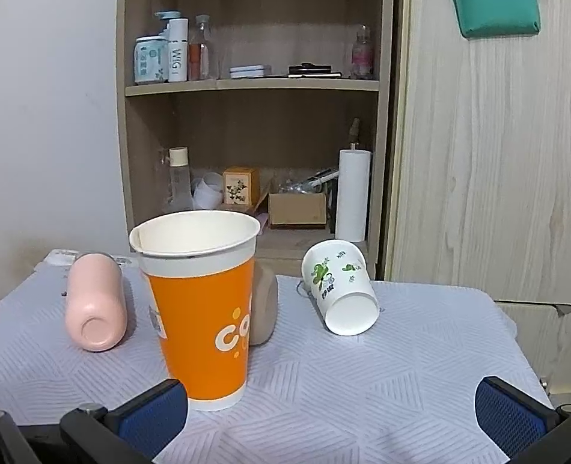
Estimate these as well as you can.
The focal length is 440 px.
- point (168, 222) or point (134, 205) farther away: point (134, 205)
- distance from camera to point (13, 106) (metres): 1.16
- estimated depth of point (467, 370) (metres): 0.36
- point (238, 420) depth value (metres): 0.31
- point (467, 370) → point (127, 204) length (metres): 0.71
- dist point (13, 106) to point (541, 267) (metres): 1.45
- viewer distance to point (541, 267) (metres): 0.71
